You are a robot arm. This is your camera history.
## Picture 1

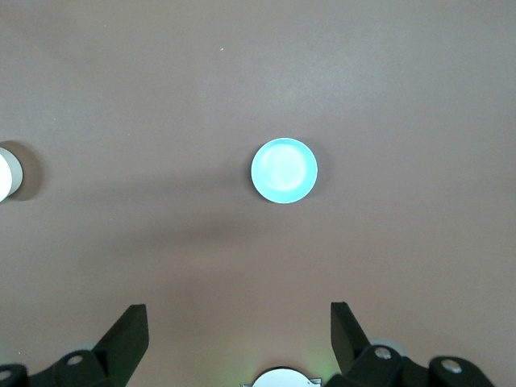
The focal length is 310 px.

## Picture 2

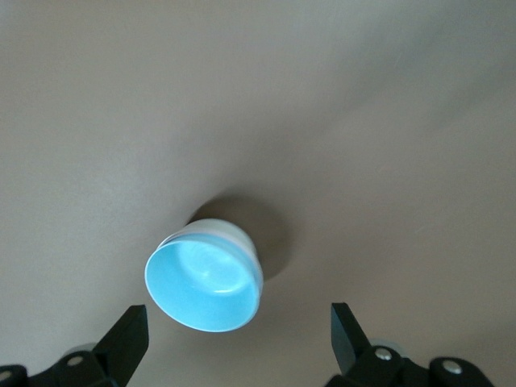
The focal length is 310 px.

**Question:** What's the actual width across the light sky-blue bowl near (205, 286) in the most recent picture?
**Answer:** approx. 10.7 cm

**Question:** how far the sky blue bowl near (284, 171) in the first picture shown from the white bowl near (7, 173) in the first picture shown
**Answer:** approx. 50.8 cm

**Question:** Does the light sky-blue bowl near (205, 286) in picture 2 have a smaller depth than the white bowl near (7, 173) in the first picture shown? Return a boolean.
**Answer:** true

